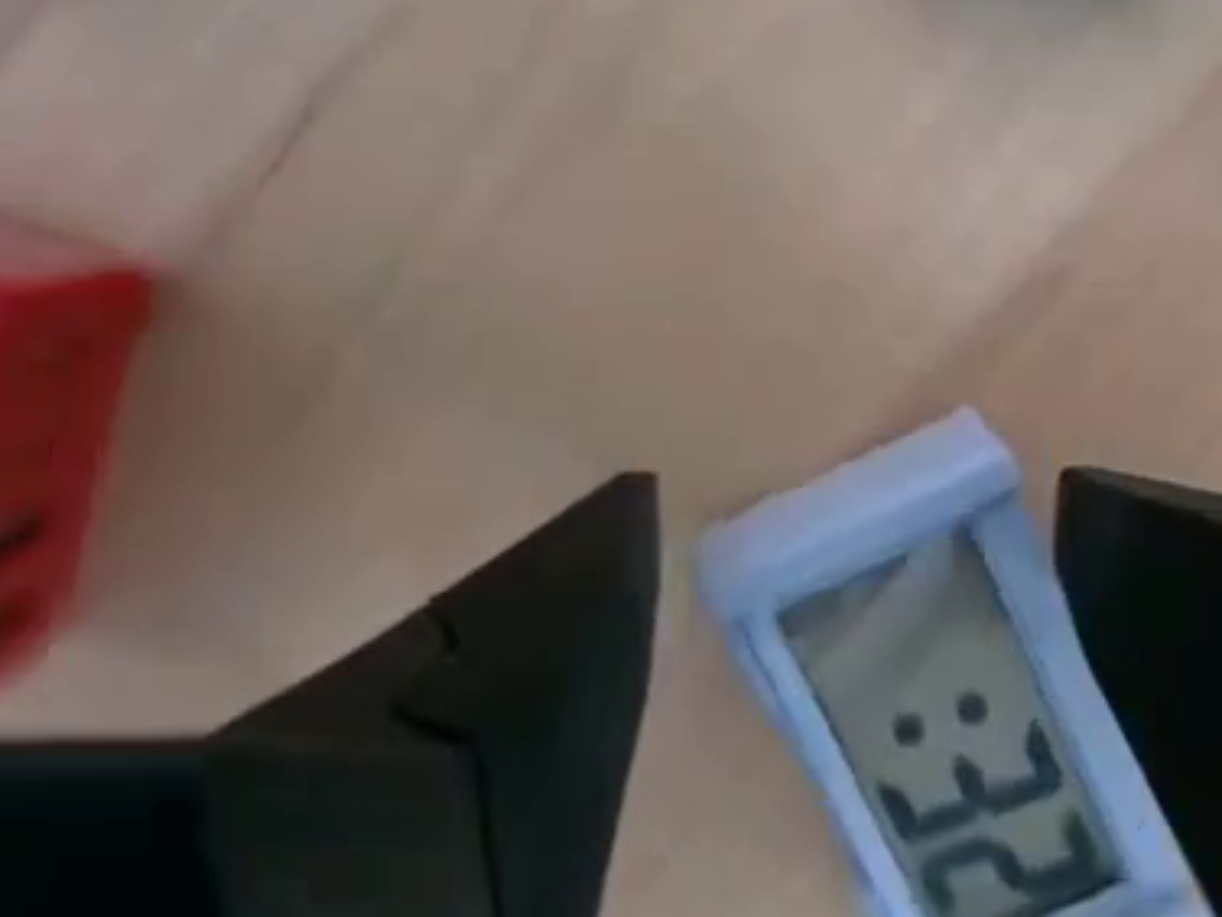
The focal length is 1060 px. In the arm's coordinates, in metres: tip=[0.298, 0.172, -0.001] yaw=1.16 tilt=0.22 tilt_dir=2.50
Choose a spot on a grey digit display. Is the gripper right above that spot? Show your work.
Grey digit display: pixel (921, 704)
Where the gripper would land: (872, 517)
Gap right in the image ~ 0.006 m
Gap up in the image ~ -0.021 m
Image right, in the arm's axes = (cos(yaw), sin(yaw)) = (cos(1.16), sin(1.16)) = (0.399, 0.917)
Image up, in the arm's axes = (-sin(yaw), cos(yaw)) = (-0.917, 0.399)
Move = gap right * image right + gap up * image up = 0.006 * (0.399, 0.917) + (-0.021) * (-0.917, 0.399) = (0.022, -0.003) m
Target = tip + move = (0.298, 0.172) + (0.022, -0.003) = (0.320, 0.169) m
Length of the move = sqrt(0.022**2 + (-0.003)**2) = 0.022 m
Lined up (within 0.02 m)? 0.022 >= 0.02, so no
